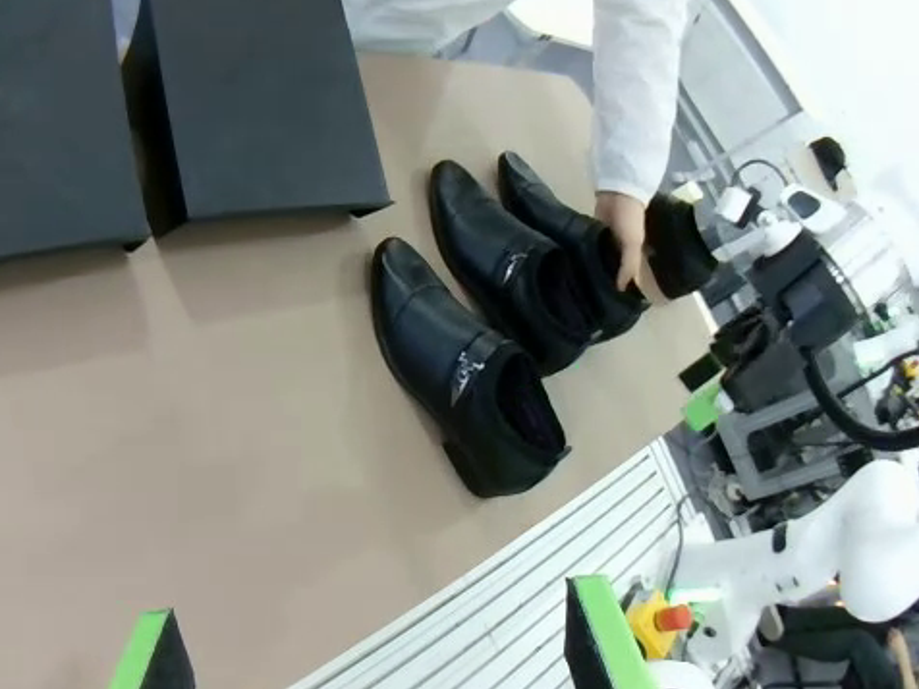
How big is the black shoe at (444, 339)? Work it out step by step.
Real span ≈ 26.9 cm
Endpoints: (381, 243), (537, 481)
Span in pixels = √((537 − 381)² + (481 − 243)²) = 285 px
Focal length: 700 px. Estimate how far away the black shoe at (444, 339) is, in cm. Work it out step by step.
Depth = focal length × real span / span in pixels = 700 × 26.9 / 285 = 66.1 cm
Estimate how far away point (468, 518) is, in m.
0.654
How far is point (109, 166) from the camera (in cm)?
46.8
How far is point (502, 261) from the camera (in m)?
0.707
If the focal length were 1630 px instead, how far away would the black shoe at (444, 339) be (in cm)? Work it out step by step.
Depth = focal length × real span / span in pixels = 1630 × 26.9 / 285 = 153.8 cm
